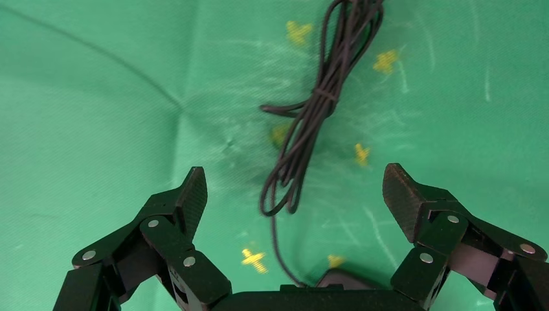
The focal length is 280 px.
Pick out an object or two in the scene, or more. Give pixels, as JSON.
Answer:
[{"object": "mouse cord", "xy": [323, 97]}]

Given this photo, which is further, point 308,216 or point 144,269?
point 308,216

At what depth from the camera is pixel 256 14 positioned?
0.521ft

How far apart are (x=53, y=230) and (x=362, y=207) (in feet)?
0.66

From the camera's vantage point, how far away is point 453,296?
215 millimetres

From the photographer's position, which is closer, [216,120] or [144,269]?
[144,269]

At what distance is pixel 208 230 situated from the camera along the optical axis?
7.34 inches

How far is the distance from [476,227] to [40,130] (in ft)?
0.73

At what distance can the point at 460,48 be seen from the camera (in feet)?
0.57

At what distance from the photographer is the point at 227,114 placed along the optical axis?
6.69 inches

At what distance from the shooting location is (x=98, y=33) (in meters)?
0.15

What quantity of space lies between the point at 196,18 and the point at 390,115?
12.9cm

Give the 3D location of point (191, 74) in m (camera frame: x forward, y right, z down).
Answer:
(0.163, -0.049, -0.049)

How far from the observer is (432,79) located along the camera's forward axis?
6.88 inches

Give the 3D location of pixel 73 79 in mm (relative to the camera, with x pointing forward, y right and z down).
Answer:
(158, -115, -45)

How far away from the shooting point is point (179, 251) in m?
0.09

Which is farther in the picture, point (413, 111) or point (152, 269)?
point (413, 111)

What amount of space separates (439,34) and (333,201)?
122 mm
